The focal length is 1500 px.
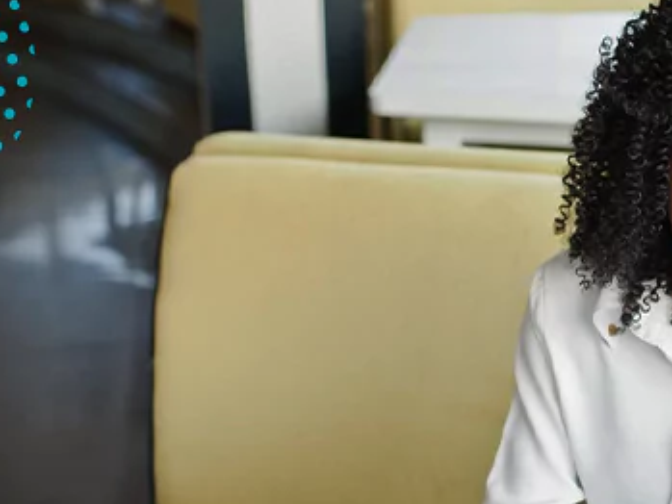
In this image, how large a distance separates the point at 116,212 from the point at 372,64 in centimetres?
94

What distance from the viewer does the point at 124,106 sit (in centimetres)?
566

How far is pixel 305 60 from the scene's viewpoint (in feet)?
9.28

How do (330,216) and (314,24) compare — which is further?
(314,24)

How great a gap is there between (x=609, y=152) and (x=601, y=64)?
0.24 ft

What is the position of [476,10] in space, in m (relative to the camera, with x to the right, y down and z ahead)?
(0.32, -0.54, 3.38)

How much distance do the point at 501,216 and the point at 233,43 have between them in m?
1.26

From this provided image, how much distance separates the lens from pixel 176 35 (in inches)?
251

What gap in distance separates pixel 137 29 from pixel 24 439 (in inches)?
148

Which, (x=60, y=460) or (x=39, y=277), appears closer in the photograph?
(x=60, y=460)

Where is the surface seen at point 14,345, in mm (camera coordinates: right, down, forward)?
(-701, 207, 3421)

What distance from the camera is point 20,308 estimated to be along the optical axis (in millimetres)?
3636

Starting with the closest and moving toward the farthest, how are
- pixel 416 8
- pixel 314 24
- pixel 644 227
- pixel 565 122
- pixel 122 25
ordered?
pixel 644 227 < pixel 565 122 < pixel 314 24 < pixel 416 8 < pixel 122 25

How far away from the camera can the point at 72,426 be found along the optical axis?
301 cm

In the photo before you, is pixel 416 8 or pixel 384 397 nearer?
pixel 384 397

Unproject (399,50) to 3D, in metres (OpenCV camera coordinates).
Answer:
(0.11, -0.36, 2.68)

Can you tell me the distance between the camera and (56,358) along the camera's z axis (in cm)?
334

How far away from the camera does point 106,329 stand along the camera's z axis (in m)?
3.48

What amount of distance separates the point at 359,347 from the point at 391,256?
11cm

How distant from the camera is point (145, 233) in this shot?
415 centimetres

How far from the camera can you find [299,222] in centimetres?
174

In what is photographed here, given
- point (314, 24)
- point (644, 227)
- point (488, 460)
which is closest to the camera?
point (644, 227)

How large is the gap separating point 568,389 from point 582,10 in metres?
2.29
